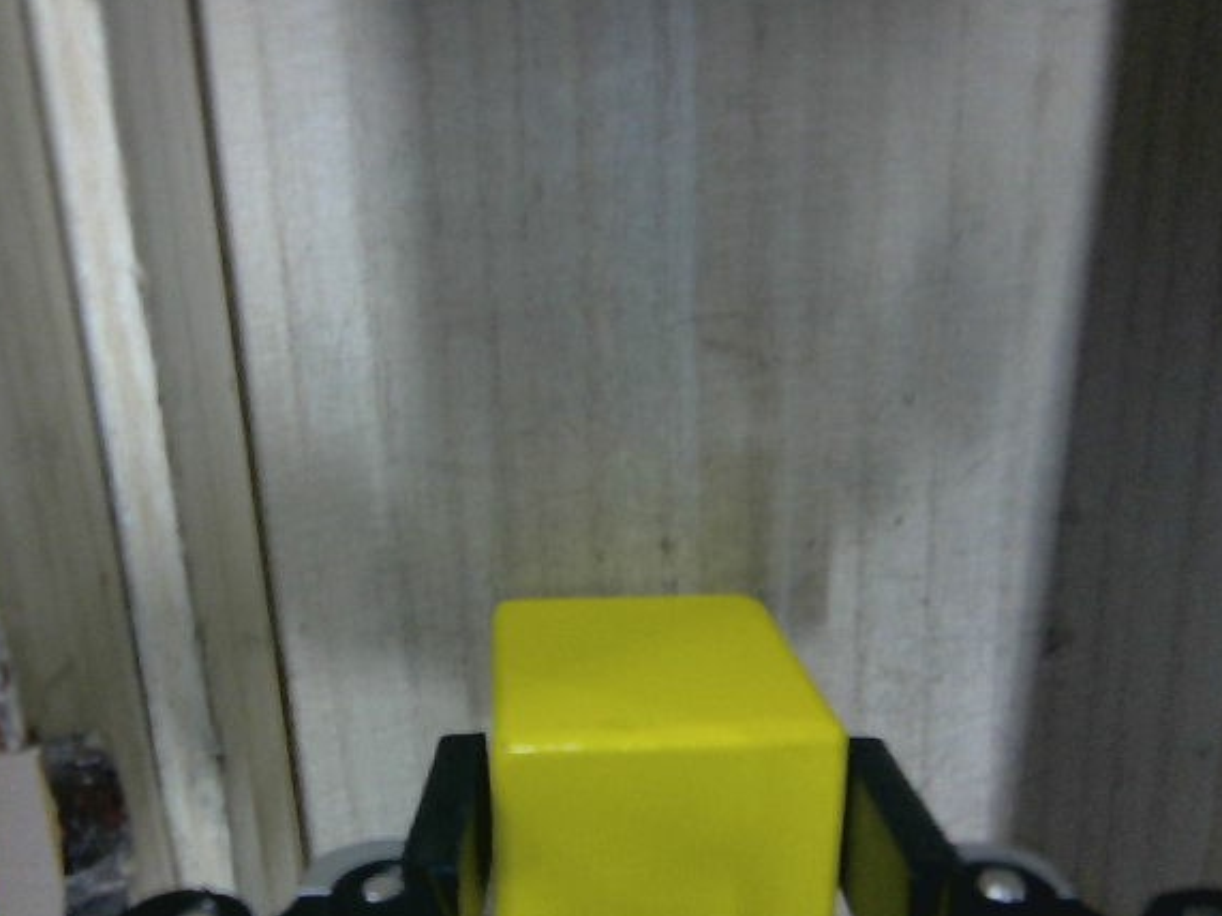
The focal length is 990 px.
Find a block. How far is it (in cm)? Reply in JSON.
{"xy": [670, 747], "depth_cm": 13.2}
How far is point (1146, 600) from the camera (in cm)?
18.5
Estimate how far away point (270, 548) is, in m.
0.17
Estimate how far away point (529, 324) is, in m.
0.16
